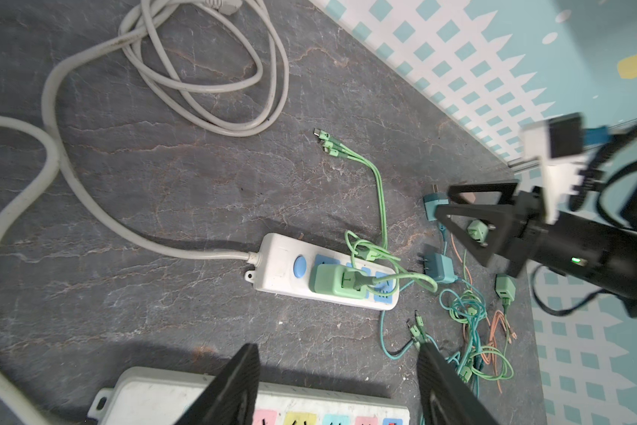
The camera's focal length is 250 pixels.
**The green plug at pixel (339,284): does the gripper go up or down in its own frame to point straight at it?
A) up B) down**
B

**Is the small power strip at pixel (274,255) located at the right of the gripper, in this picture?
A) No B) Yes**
A

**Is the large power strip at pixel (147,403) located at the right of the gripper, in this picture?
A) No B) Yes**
A

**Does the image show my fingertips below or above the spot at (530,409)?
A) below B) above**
B

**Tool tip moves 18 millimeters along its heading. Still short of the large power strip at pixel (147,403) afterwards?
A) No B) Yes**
B

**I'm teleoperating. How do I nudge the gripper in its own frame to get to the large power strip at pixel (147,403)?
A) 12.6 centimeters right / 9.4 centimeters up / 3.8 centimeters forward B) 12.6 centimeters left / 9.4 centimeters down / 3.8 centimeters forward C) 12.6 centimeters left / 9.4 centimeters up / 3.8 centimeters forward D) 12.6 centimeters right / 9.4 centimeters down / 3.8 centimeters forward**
B

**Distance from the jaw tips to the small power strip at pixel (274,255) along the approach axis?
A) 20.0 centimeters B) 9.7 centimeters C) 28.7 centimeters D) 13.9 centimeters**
D

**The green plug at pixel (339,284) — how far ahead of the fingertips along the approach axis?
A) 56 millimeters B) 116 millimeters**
B

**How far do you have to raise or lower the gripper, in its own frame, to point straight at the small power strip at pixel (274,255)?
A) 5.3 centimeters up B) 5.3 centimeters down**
B

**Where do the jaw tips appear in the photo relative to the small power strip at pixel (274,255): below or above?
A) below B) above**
A

